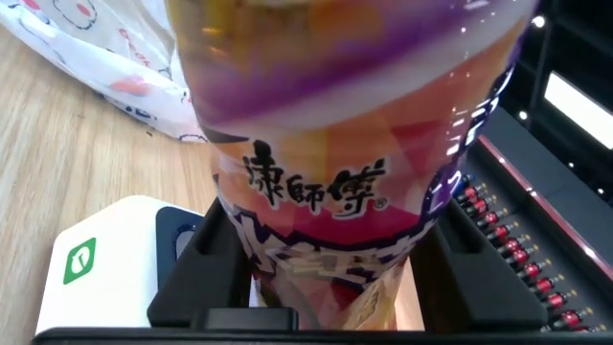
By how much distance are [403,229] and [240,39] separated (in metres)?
0.052

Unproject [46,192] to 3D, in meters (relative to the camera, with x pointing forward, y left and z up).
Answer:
(0.160, 0.132, -0.010)

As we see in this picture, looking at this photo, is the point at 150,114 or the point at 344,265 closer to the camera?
the point at 344,265

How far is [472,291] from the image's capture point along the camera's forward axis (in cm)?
7.0

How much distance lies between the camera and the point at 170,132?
0.961ft

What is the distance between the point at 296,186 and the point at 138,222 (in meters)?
0.082

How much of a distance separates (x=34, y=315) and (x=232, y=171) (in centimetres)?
12.9

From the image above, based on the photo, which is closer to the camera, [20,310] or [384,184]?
[384,184]

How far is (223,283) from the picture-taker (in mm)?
74

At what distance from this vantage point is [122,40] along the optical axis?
1.059 feet

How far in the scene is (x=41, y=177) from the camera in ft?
0.531

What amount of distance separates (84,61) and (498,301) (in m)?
0.251

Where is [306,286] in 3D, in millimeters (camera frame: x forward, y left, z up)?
(82, -1, -30)

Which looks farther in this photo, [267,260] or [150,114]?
[150,114]

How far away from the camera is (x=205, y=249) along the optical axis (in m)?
0.085

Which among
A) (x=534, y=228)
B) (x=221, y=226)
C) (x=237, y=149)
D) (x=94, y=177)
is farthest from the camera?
(x=534, y=228)

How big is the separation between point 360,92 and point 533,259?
6.838 feet

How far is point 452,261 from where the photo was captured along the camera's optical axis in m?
0.077

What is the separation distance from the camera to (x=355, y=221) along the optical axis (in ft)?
0.220

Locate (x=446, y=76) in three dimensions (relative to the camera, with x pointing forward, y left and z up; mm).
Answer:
(51, -24, 16)

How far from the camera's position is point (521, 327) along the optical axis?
6.3cm

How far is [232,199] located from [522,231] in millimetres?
2150

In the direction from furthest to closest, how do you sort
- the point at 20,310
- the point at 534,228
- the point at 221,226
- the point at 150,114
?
the point at 534,228 > the point at 150,114 > the point at 20,310 > the point at 221,226
